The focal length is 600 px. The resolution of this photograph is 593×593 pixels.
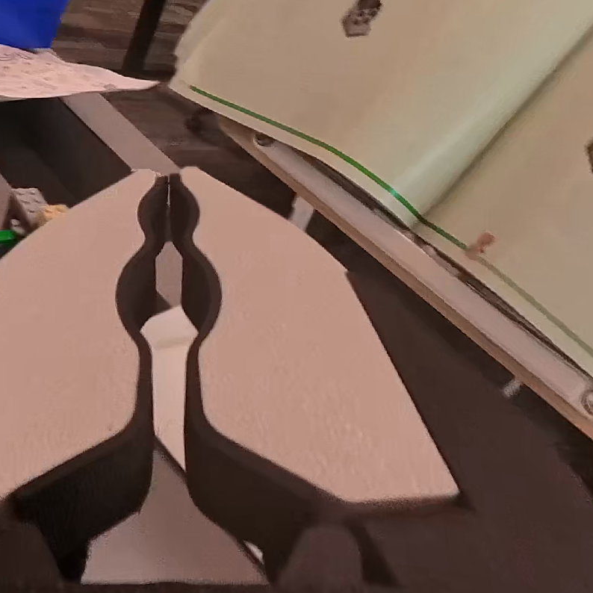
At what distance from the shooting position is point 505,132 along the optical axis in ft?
0.973

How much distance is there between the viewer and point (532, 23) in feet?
0.924

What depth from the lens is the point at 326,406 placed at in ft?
0.259

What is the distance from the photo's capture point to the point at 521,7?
0.922 ft

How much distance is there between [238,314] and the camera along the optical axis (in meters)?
0.089

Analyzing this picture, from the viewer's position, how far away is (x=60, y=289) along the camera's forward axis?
87mm
